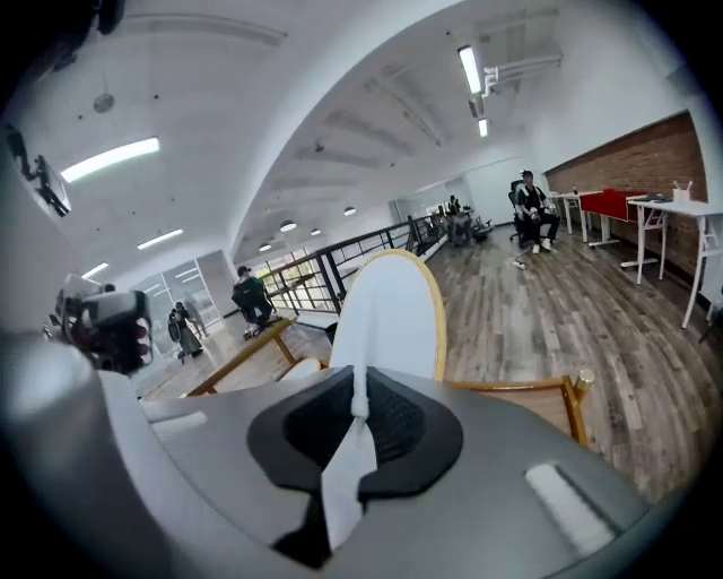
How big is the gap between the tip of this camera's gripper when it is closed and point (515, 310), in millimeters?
1730

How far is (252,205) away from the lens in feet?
7.81

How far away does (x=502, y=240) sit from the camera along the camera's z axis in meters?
3.18

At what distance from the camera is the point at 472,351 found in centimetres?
103.8

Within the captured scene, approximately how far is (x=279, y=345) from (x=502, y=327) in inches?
59.03

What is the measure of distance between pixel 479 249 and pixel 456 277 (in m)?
1.50

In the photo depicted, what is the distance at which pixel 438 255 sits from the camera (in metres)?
3.98

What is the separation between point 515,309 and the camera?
1192mm

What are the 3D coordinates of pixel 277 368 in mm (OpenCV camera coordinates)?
(-958, 968, 1667)

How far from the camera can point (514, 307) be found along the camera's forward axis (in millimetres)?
1228

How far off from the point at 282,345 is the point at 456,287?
2.13 metres

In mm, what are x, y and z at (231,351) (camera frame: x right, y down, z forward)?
(-2343, 1235, 2451)

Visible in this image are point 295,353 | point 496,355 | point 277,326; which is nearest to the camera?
point 277,326

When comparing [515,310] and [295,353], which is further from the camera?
[295,353]

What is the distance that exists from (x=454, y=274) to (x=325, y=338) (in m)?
2.12

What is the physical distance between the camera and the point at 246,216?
8.862 feet

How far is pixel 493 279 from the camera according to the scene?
71.81 inches

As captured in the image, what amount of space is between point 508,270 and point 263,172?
345.7cm

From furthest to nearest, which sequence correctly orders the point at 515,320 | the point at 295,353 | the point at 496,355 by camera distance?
the point at 295,353, the point at 515,320, the point at 496,355

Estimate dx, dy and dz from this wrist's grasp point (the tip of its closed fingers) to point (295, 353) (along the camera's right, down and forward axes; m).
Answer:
(-0.798, 0.802, 1.754)

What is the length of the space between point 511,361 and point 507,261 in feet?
6.48

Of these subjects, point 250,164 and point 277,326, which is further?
point 250,164

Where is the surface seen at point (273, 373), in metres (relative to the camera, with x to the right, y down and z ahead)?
(-0.959, 0.993, 1.580)

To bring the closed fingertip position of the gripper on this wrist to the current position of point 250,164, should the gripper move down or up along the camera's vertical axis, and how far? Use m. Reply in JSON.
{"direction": "up", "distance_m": 1.819}

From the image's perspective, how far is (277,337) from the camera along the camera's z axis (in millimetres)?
458

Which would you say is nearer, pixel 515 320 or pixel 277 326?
pixel 277 326

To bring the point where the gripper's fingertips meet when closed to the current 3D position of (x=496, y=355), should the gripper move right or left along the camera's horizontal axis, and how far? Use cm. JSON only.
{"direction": "right", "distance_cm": 89.0}
